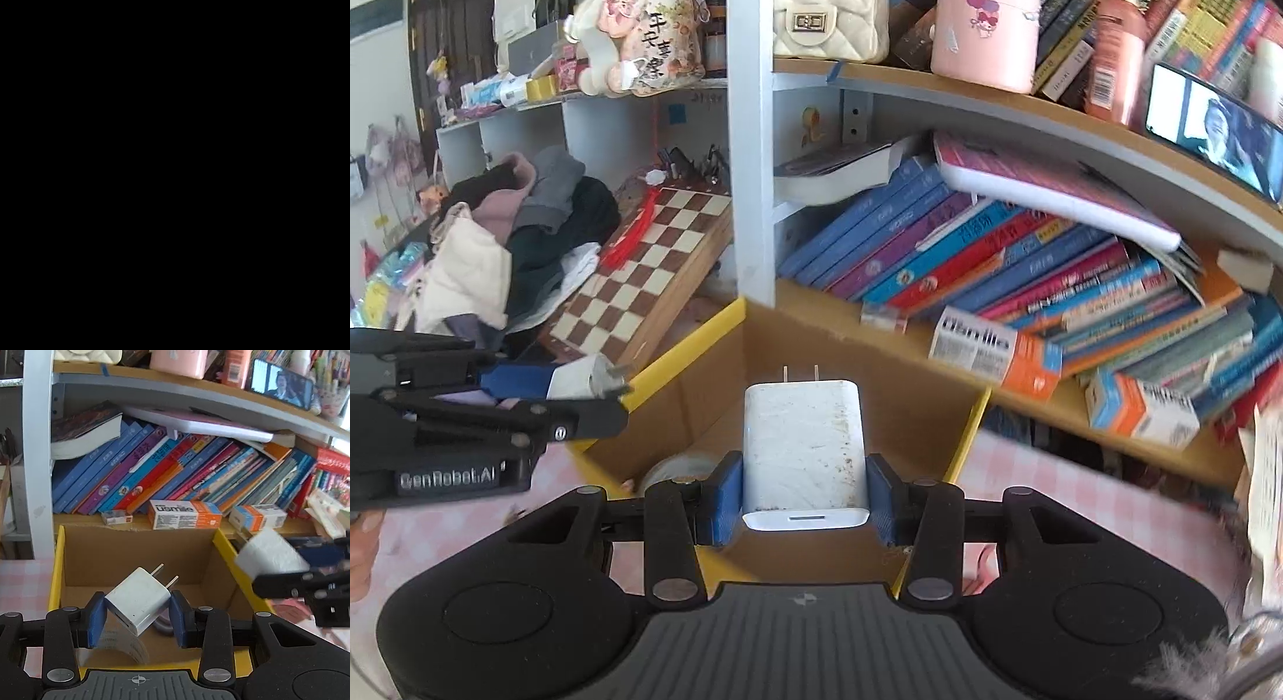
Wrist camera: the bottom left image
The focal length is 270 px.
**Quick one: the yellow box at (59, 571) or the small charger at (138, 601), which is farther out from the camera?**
I think the yellow box.

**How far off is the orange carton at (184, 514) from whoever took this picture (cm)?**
About 52 cm.

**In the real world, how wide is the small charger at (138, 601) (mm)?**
About 30 mm, judging by the image.

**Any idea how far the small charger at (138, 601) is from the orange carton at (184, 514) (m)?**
About 0.40 m apart.

